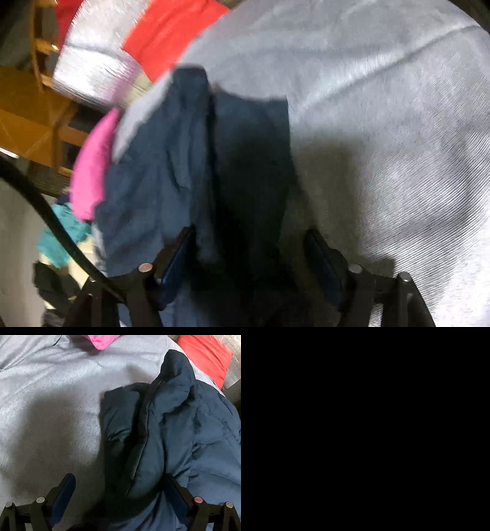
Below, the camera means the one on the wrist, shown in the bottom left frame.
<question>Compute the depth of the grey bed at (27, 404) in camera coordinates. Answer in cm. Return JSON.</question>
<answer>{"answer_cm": 14}</answer>
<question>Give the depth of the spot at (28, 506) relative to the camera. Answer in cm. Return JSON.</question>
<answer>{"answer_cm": 6}</answer>
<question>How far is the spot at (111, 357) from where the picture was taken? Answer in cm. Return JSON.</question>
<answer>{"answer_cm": 23}</answer>
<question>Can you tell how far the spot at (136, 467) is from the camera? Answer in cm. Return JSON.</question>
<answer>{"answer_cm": 10}</answer>
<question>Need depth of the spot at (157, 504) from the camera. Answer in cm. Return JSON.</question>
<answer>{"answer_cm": 9}</answer>
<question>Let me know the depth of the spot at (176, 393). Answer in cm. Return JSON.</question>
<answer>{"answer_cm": 13}</answer>
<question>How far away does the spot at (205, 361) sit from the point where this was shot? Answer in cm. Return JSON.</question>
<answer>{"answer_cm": 48}</answer>
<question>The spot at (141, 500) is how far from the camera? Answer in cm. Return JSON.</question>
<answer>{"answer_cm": 9}</answer>
